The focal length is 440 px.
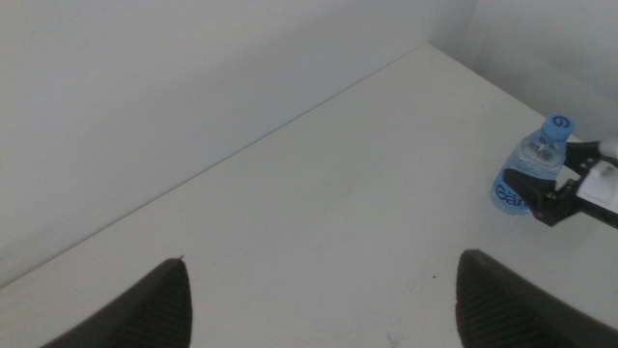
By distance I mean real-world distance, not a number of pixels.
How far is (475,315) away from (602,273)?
588 mm

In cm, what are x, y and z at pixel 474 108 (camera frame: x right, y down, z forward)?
(28.6, -11.3, 75.6)

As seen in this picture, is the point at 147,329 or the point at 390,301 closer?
the point at 147,329

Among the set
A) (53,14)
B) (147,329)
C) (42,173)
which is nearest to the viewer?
(147,329)

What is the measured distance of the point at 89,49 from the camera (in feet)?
1.504

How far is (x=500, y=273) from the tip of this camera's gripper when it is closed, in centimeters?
4.5

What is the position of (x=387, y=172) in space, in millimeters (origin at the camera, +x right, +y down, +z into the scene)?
(124, -3, 687)

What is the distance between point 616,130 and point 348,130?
0.493 meters

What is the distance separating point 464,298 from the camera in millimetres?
113

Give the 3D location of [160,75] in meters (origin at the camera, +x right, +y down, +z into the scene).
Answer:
(-0.181, -0.120, 0.538)

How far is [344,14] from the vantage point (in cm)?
67.7

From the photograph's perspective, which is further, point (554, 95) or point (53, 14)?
point (554, 95)

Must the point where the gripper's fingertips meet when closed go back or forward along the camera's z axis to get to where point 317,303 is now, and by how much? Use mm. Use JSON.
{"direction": "forward", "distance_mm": 448}

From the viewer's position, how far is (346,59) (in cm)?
75.1

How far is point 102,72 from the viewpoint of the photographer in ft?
1.593

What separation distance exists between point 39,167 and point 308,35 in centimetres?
39.9

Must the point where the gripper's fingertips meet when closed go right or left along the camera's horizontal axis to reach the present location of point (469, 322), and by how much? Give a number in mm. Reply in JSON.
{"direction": "right", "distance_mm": 37}

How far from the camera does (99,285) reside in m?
0.595

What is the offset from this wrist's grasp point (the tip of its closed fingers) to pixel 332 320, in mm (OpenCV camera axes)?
(26, 153, 433)

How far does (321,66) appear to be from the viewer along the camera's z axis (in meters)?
0.719

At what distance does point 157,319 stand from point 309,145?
64.3cm

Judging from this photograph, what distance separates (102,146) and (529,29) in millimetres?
770

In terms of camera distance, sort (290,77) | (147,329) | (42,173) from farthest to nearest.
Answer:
(290,77), (42,173), (147,329)

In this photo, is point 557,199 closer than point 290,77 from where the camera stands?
Yes

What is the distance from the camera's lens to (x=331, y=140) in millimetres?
736

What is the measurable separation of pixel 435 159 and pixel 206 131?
0.358 meters

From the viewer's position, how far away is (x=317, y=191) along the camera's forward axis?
675 millimetres
